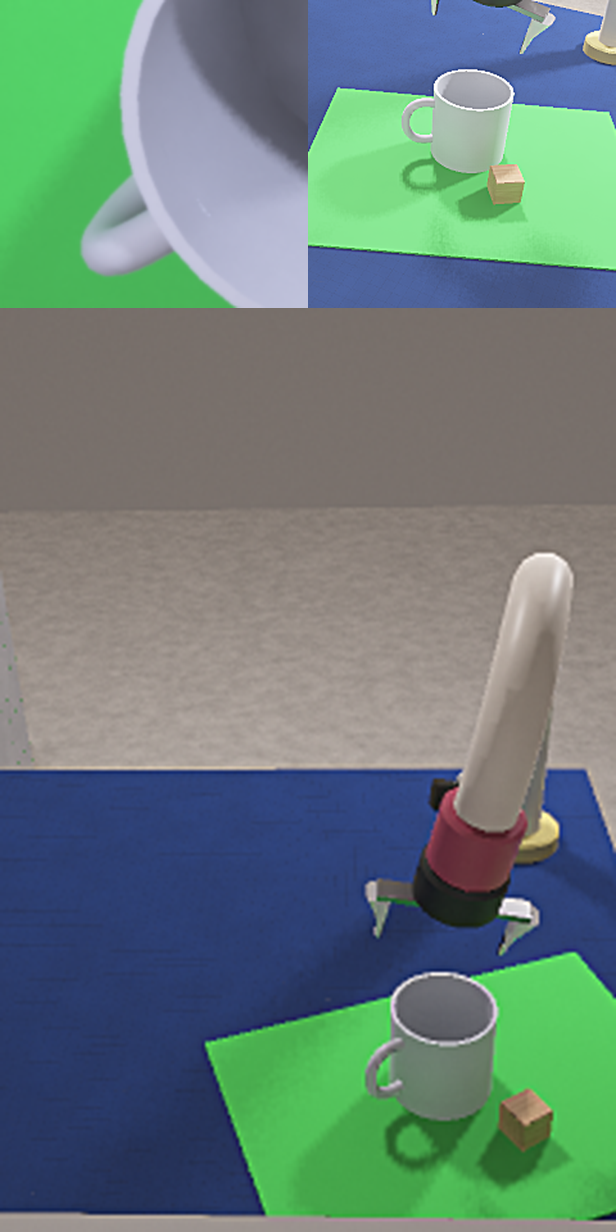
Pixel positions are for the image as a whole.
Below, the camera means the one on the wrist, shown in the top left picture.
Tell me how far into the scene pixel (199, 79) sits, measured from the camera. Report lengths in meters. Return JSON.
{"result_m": 0.208}

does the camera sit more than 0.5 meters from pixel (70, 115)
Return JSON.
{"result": false}

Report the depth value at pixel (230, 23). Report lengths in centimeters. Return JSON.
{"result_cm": 23.4}

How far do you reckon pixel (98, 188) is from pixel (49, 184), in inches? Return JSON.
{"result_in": 0.6}

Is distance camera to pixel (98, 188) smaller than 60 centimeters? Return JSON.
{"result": true}

